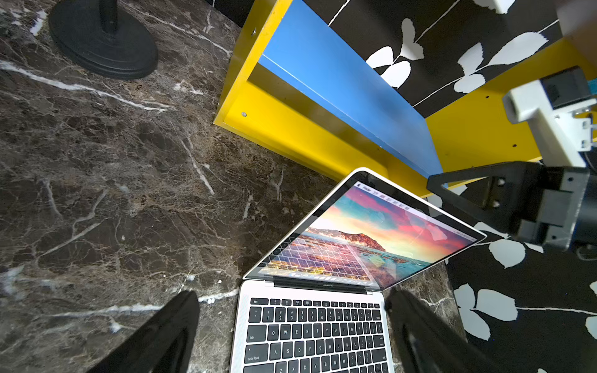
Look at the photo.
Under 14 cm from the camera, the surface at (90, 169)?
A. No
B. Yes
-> A. No
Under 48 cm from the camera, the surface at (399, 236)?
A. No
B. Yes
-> B. Yes
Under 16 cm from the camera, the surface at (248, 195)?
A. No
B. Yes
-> A. No
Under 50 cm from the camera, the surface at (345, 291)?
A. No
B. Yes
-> B. Yes
